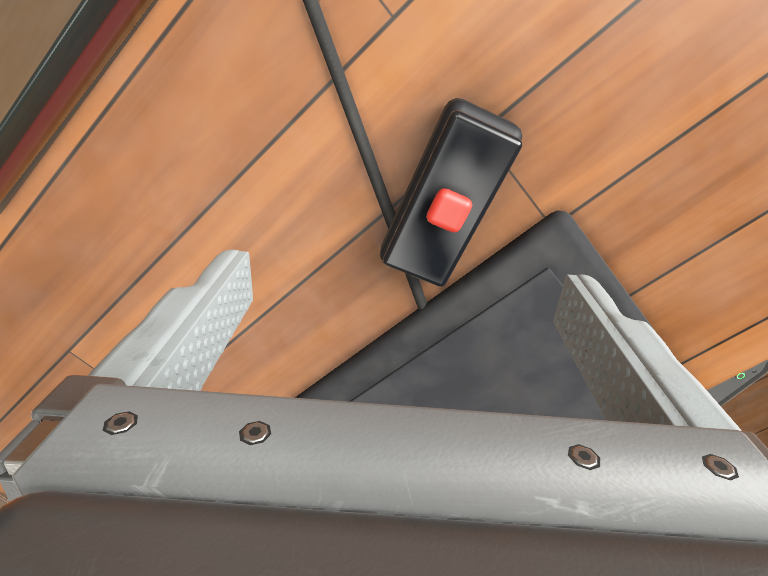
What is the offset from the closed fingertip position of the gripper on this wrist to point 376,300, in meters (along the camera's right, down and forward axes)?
(-0.013, 0.010, 0.169)

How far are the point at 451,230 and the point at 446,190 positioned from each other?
2.3cm

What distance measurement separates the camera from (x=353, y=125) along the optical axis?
0.271 m

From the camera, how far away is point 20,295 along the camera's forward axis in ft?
1.123

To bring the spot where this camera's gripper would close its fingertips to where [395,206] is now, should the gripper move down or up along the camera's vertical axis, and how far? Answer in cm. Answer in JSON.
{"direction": "up", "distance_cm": 5.3}

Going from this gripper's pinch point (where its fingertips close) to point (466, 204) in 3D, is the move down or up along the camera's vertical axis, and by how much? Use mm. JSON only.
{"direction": "up", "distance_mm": 46}

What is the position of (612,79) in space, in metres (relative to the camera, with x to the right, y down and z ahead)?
(0.130, -0.119, 0.259)

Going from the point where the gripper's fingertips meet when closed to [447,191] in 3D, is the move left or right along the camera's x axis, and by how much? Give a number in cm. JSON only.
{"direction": "right", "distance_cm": 2.8}

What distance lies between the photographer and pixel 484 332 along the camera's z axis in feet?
1.062

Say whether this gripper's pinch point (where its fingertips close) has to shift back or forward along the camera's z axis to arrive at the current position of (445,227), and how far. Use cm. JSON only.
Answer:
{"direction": "forward", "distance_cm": 9.8}

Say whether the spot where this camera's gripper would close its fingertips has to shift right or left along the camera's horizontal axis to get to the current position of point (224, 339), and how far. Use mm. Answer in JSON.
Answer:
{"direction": "left", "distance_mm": 57}

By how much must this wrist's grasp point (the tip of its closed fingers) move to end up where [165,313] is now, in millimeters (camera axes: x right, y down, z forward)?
(-65, 7, -44)

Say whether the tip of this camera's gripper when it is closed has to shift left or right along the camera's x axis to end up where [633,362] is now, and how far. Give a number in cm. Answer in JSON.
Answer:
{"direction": "right", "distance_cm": 5.5}

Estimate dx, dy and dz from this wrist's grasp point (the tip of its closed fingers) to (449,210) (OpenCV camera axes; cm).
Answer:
(2.9, -4.3, 9.2)

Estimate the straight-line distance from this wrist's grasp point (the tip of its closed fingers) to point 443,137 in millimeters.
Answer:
119

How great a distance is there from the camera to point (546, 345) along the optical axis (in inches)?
12.87

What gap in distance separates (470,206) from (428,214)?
2.4 centimetres

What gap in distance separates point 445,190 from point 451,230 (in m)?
0.023

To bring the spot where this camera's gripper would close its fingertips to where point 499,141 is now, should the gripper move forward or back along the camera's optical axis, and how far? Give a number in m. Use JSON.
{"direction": "forward", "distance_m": 0.082}

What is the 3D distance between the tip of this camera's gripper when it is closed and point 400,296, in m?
0.167
